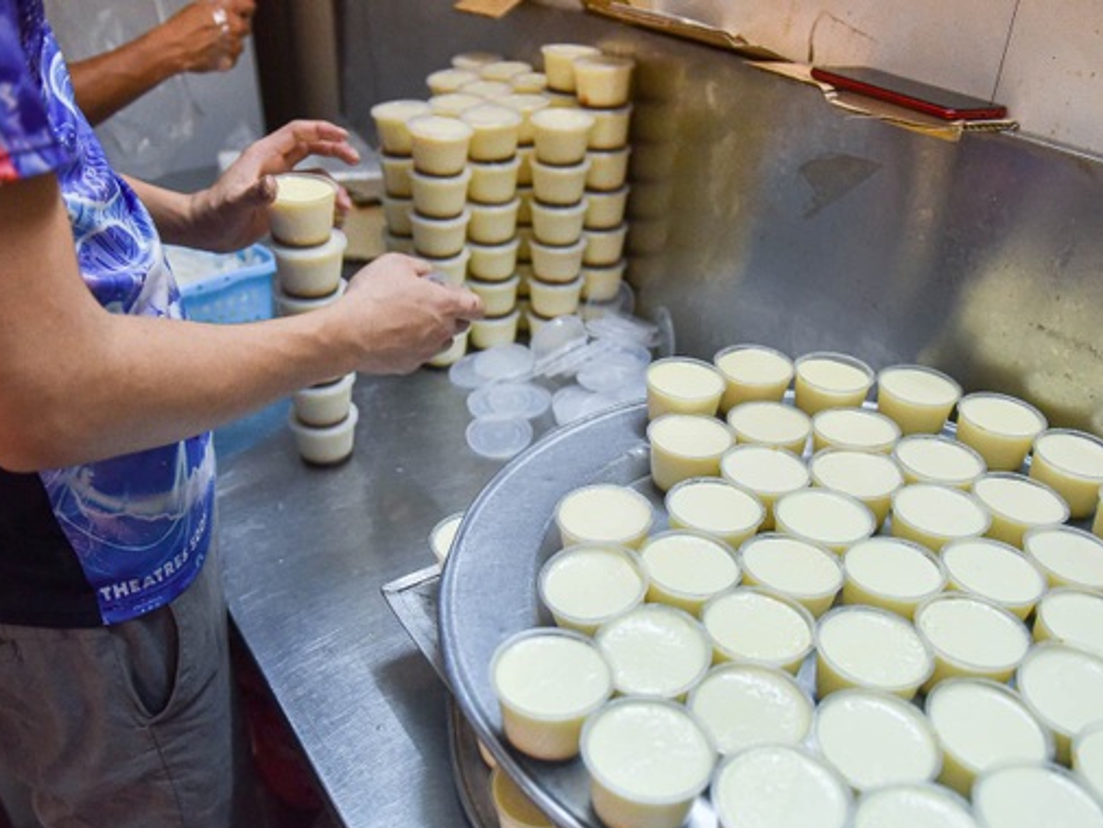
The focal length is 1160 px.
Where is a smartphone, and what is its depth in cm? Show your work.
Location: (909, 92)
Opposite edges: (811, 71), (1003, 116)
Span in the image = √((1003 - 811)² + (116 - 71)²) = 197 px
Real span ≈ 13.6 cm
Depth = focal length × real span / span in the image = 1160 × 13.6 / 197 = 80.1 cm
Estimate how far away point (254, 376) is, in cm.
60.7
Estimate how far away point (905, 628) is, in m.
0.68
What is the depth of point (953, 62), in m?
0.81
